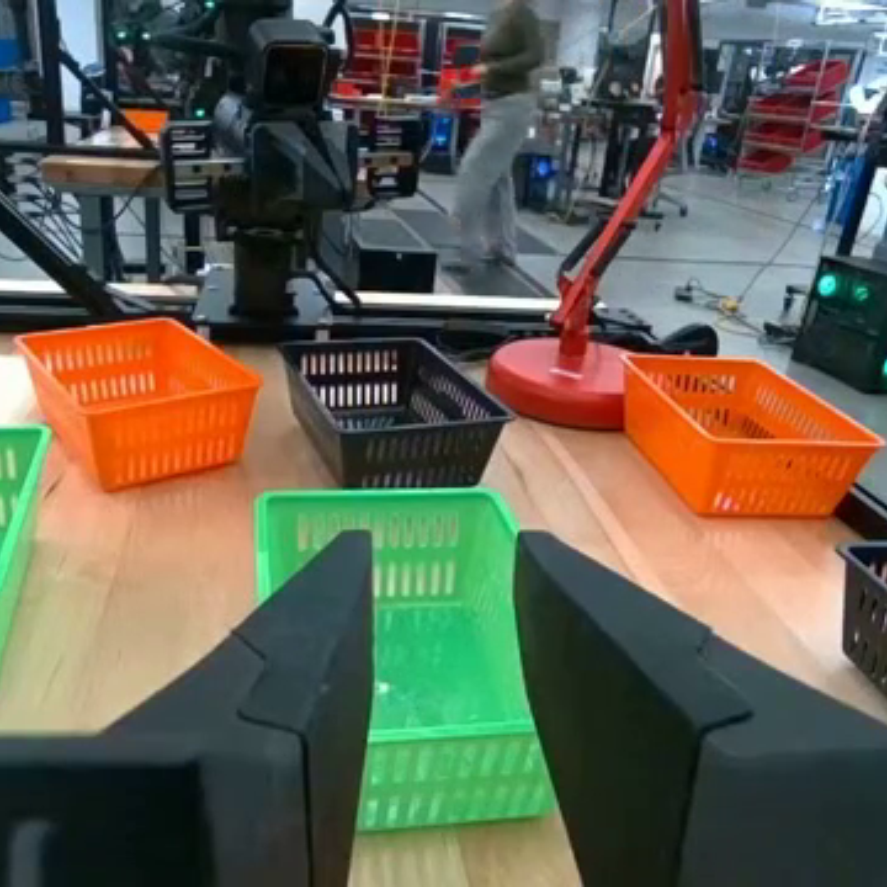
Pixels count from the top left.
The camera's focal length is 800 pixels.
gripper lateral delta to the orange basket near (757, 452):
21 cm right
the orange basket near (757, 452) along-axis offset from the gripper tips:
34 cm
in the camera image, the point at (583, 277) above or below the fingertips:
above
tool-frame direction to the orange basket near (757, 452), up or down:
down
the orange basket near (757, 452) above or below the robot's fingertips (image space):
above
